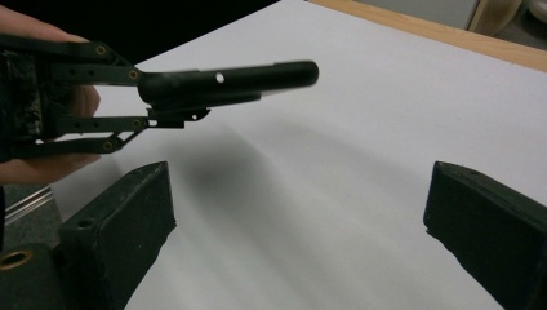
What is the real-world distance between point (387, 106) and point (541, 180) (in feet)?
0.49

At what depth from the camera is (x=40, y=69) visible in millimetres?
162

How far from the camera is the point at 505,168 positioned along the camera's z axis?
0.809 feet

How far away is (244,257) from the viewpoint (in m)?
0.22

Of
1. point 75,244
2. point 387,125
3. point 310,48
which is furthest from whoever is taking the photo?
point 310,48

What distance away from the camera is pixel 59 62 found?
0.17 metres

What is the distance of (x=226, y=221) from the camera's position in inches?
9.53

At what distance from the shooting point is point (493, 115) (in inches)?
11.46

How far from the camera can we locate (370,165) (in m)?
0.27

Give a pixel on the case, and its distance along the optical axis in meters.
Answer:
(234, 80), 0.179 meters

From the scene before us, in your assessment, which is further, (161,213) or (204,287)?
(204,287)

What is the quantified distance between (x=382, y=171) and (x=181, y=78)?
0.627ft

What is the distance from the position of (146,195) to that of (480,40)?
1.740 feet

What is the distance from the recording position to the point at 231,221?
0.793ft

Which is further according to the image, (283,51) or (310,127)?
(283,51)

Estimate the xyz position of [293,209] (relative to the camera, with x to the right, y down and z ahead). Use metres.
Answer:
(0.018, 0.048, 0.243)

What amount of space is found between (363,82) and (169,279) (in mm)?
304

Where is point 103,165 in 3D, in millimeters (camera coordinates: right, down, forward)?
(-185, 12, 305)
